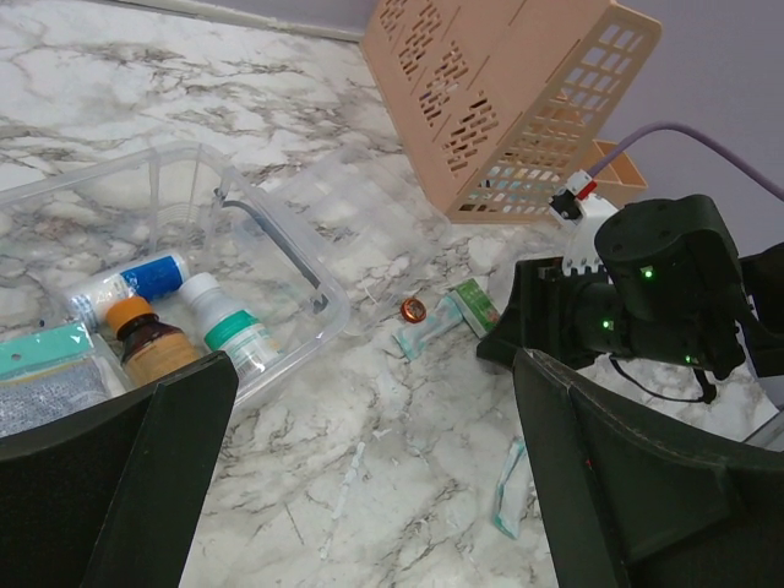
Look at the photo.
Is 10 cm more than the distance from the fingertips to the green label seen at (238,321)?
No
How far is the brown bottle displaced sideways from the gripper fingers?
15.0 cm to the left
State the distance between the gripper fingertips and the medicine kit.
20.1 cm
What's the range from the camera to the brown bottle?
31.3 cm
